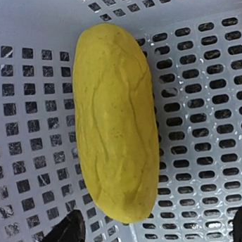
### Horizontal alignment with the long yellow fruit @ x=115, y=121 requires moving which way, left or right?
Left, as far as I can tell.

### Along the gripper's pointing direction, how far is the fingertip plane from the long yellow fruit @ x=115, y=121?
That'd be 0.039 m.

